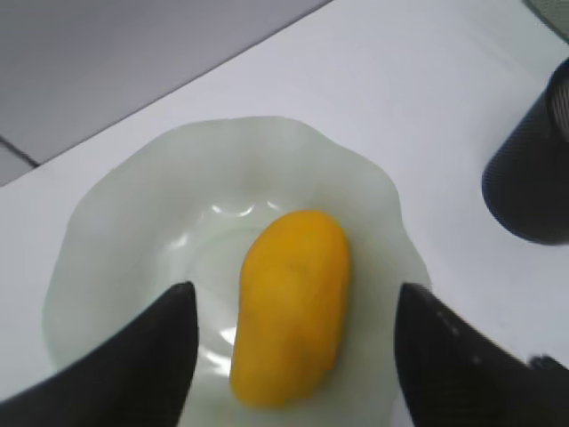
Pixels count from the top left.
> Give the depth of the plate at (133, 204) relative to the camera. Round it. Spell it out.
Twenty-eight centimetres.
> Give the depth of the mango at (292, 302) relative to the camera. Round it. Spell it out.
Twenty-four centimetres.
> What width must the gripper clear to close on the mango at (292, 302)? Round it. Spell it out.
Six centimetres.
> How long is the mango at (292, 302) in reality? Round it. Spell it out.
Eleven centimetres.
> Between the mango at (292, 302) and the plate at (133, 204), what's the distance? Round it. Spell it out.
Twelve centimetres.
